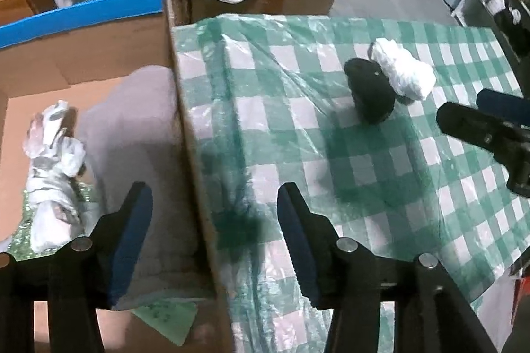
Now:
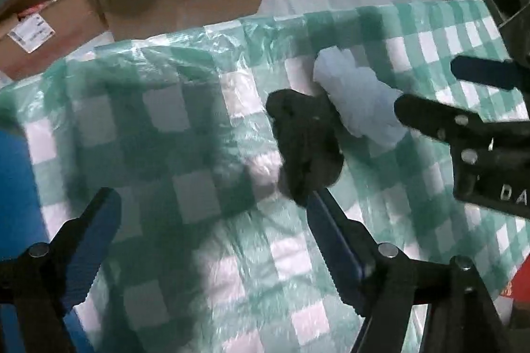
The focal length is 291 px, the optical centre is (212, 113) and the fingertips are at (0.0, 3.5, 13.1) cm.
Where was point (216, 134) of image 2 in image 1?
[314, 79]
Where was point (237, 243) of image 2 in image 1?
[328, 149]
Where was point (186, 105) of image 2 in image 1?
[296, 58]
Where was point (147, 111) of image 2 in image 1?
[273, 57]
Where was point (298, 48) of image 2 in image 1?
[362, 38]
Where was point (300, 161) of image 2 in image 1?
[369, 97]
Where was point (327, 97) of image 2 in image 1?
[380, 68]
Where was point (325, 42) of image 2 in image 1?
[378, 36]
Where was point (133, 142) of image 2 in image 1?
[264, 74]
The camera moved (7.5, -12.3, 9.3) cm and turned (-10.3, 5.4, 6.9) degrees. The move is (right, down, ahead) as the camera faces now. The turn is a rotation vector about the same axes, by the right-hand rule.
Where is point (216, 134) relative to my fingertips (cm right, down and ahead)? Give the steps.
In image 1: (314, 79)
Lens distortion: small
With the camera's turn undone = (314, 79) rotated by (10.3, -5.4, -6.9) degrees = (280, 15)
Parallax in y = 15 - 134 = -119 px
Pixels from centre = 15 - 113 = -98 px
Depth = (focal length * move down - pixels from centre * move ahead) / parallax = (291 * (-12.3) - (-98) * 9.3) / (-119) = (-3579.3 - (-911.4)) / (-119) = -2667.9 / (-119) = 22.4 cm
Right of the camera = (x - centre x) * depth / focal length = (216 - 212) * 22.4 / 291 = 0.3 cm
Down from the camera = (y - centre y) * depth / focal length = (134 - 113) * 22.4 / 291 = 1.6 cm
Offset = (right, down, depth) - fingertips = (0.3, 1.6, 22.4) - (0.0, 3.5, 13.1) = (0.3, -1.9, 9.3) cm
Is that point where the fingertips would close? no
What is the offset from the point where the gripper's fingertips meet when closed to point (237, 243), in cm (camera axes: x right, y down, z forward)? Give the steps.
In image 1: (328, 149)
Lens distortion: small
With the camera's turn undone = (328, 149) rotated by (10.3, -5.4, -6.9) degrees = (297, 84)
Parallax in y = 84 - 243 = -159 px
Pixels from centre = 84 - 113 = -29 px
Depth = (focal length * move down - pixels from centre * move ahead) / parallax = (291 * (-12.3) - (-29) * 9.3) / (-159) = (-3579.3 - (-269.7)) / (-159) = -3309.6 / (-159) = 20.8 cm
Right of the camera ≈ 1.9 cm
Down from the camera ≈ 10.1 cm
Offset = (right, down, depth) - fingertips = (1.9, 10.1, 20.8) - (0.0, 3.5, 13.1) = (1.9, 6.6, 7.7) cm
Is that point where the fingertips would close? no
